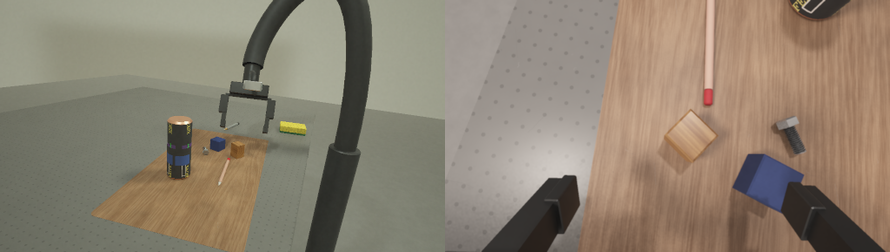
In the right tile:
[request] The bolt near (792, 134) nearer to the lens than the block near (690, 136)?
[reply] no
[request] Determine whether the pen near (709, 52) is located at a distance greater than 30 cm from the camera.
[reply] no
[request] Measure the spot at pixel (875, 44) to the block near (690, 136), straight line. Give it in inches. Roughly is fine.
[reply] 8 in
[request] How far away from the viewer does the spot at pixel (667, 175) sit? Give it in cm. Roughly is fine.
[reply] 18 cm
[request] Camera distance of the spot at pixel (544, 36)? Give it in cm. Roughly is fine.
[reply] 19 cm
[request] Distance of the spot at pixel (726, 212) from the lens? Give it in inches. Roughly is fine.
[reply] 7 in
